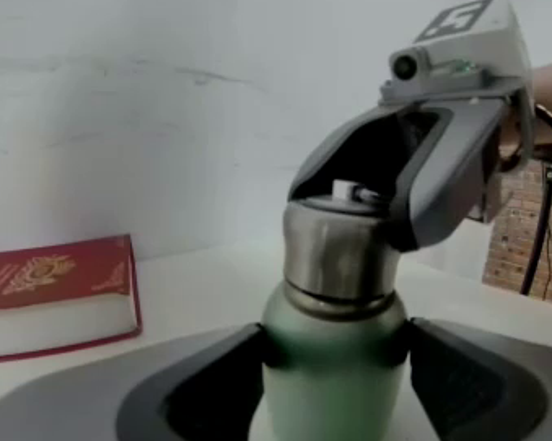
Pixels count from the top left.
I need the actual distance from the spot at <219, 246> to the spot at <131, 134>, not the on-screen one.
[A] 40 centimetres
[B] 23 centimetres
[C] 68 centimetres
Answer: [B] 23 centimetres
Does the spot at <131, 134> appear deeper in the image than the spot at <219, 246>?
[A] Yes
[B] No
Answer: [B] No
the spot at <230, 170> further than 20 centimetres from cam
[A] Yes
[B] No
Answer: [A] Yes
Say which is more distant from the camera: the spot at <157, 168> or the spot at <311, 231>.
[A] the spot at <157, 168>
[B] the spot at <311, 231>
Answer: [A] the spot at <157, 168>
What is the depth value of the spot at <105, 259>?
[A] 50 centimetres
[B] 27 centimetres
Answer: [B] 27 centimetres
